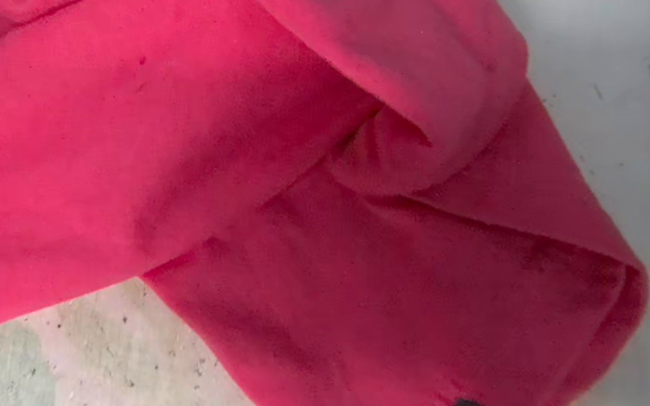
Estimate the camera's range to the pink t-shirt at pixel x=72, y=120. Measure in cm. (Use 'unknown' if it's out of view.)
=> approximately 16 cm
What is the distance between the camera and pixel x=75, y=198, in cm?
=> approximately 17 cm
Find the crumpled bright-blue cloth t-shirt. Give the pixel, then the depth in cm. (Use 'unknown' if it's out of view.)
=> unknown
